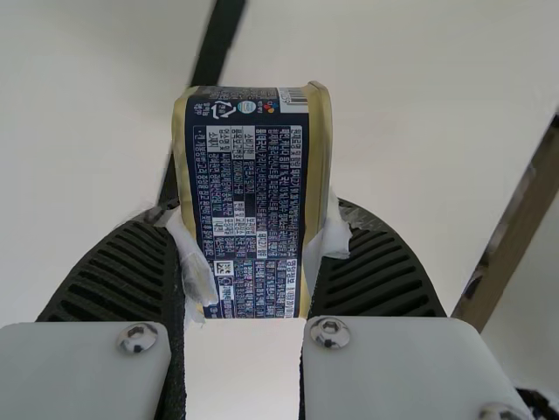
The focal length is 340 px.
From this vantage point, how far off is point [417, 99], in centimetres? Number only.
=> 26.5
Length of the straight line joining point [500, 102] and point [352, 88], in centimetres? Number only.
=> 14.0
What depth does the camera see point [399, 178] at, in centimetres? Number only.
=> 28.6
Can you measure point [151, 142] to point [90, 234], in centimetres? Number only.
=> 7.7
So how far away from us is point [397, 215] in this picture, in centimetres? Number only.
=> 29.7
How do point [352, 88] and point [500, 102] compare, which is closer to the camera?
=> point [352, 88]
